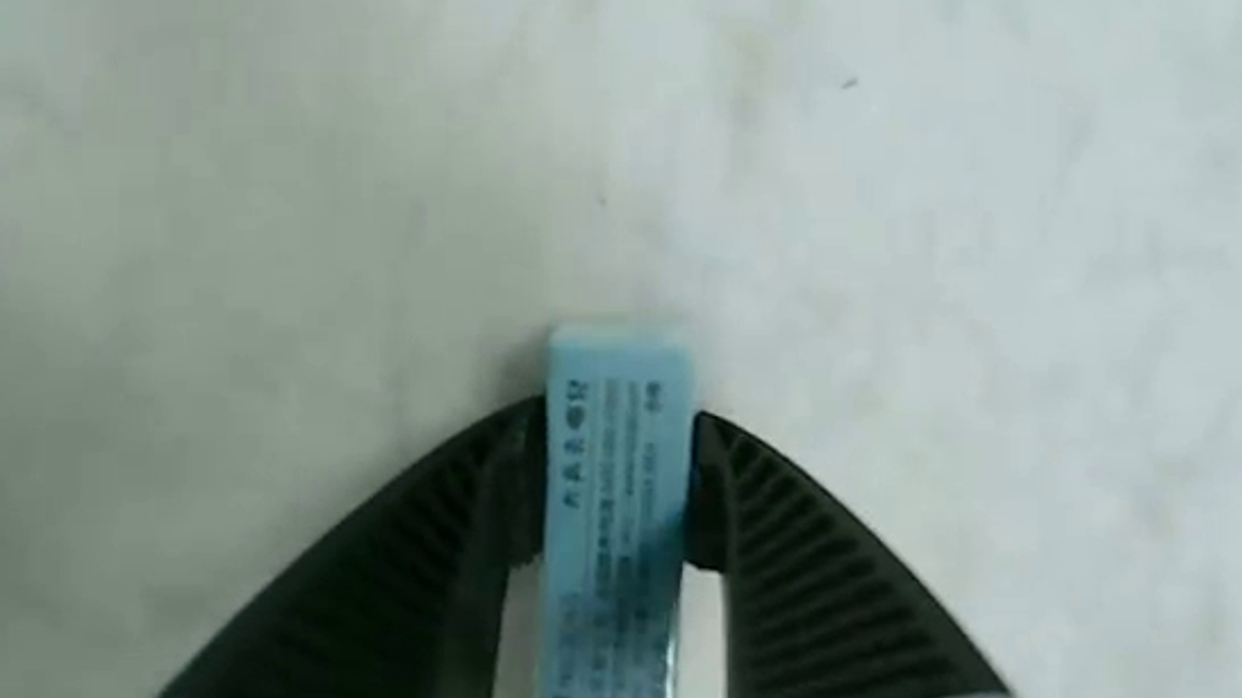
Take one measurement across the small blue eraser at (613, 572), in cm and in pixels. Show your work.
True span ~ 1.6 cm
Endpoints: (544, 569), (681, 576)
Apparent span = sqrt((681 - 544)**2 + (576 - 569)**2) = 137 px
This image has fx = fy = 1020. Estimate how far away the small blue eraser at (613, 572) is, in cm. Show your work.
Depth = focal length * true span / apparent span = 1020 * 1.6 / 137 = 11.9 cm
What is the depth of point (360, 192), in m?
0.129
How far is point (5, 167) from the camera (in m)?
0.130
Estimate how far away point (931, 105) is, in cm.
12.6
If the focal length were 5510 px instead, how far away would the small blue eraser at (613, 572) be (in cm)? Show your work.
Depth = focal length * true span / apparent span = 5510 * 1.6 / 137 = 64.4 cm
